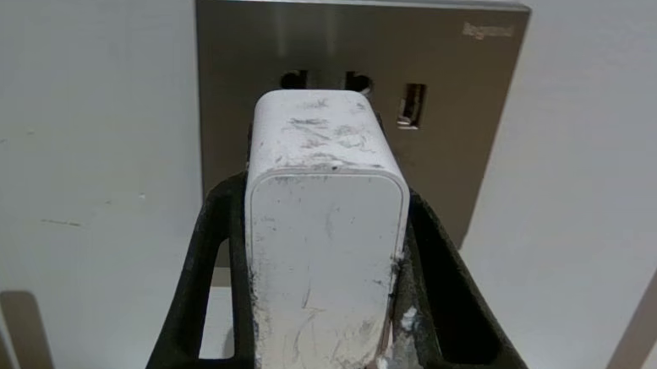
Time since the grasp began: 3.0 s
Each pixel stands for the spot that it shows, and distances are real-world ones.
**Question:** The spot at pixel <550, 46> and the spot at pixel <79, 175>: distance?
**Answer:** 6.0 inches

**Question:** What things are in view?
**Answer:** White charger-like block, black gripper fingers, metallic socket plate, white wall

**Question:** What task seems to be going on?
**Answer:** The gripper seems to be plugging a charger into a wall socket or unplugging it.

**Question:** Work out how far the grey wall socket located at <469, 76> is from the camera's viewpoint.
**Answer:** 6.3 inches

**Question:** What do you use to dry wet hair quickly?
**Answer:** A hair dryer

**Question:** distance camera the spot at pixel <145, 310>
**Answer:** 8.3 inches

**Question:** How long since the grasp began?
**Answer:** 3.0 s

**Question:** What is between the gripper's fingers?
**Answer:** A scuffed white plastic block, like a charger, is between the black fingers.

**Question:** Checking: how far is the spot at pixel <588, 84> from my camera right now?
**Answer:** 6.9 inches

